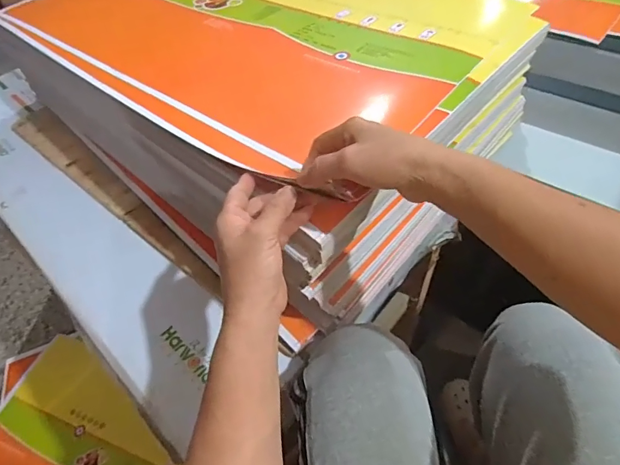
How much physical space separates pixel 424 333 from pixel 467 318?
134 mm

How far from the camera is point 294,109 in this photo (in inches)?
20.66

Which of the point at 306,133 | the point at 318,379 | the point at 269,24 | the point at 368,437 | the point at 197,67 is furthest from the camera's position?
the point at 269,24

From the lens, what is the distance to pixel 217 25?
0.637 m

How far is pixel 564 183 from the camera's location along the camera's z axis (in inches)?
25.34

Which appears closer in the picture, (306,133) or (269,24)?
(306,133)

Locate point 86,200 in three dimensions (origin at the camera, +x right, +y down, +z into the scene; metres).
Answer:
(-0.406, -0.061, 0.751)

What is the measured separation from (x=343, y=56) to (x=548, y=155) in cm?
36.9

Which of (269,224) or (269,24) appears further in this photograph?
(269,24)

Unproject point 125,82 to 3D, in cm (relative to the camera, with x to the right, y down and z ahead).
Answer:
(-24.9, -20.3, 54.2)

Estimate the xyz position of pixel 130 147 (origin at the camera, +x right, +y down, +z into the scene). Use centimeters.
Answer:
(-26.0, -12.5, 59.1)

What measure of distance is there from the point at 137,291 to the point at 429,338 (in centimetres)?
92.0

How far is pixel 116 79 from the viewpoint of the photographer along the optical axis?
21.40 inches

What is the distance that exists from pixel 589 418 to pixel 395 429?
0.179m

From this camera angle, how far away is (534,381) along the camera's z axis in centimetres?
43.2

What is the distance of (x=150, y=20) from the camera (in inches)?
25.82

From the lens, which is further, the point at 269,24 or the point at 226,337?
the point at 269,24

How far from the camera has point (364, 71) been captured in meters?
0.534

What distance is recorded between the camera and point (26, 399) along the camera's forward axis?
128.2cm

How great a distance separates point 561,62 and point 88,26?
1024mm

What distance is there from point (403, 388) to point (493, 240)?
180 millimetres

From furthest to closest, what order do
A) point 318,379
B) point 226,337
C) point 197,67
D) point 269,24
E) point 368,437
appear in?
point 269,24
point 197,67
point 318,379
point 368,437
point 226,337

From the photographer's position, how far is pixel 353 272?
501 millimetres
